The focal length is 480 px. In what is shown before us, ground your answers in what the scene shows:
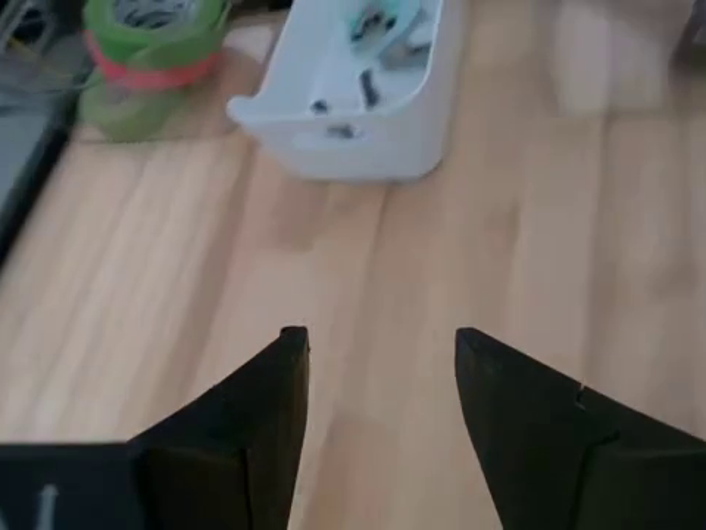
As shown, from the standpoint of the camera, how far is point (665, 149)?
29.0cm

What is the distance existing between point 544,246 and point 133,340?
308 millimetres

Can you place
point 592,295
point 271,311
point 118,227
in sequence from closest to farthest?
point 592,295
point 271,311
point 118,227

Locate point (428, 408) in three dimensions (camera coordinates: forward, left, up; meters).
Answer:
(0.272, -0.043, -0.082)

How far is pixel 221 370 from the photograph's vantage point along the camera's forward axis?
33.0 centimetres

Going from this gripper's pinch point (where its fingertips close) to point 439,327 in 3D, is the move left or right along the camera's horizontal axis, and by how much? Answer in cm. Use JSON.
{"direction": "right", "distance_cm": 4.4}

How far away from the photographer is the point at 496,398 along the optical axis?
0.277ft

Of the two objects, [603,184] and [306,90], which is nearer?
[603,184]

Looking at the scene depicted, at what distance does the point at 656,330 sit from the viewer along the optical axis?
0.251 meters

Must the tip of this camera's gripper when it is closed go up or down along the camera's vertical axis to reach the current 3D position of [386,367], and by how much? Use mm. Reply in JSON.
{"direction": "down", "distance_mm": 42}

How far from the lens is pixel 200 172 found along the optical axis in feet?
1.390

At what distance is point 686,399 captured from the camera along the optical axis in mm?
234

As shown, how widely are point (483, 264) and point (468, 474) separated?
122 millimetres

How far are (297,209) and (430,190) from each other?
0.335 ft

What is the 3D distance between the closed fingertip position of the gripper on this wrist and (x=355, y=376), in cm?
19.2

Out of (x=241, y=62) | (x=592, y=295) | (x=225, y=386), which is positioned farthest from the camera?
(x=241, y=62)

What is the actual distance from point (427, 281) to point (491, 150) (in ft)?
0.344

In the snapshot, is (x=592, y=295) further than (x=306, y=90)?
No

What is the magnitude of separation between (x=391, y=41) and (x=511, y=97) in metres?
0.113

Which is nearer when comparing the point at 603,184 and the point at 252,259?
the point at 603,184

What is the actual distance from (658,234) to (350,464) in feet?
0.715

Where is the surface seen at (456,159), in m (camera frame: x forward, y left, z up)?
(0.337, -0.073, 0.074)

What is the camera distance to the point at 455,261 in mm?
305

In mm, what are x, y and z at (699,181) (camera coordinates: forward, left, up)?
(275, -198, 48)

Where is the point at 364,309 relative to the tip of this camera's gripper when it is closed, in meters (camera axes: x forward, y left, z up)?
(0.203, 0.001, -0.009)

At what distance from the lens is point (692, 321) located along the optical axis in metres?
0.247

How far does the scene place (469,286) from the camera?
295 millimetres
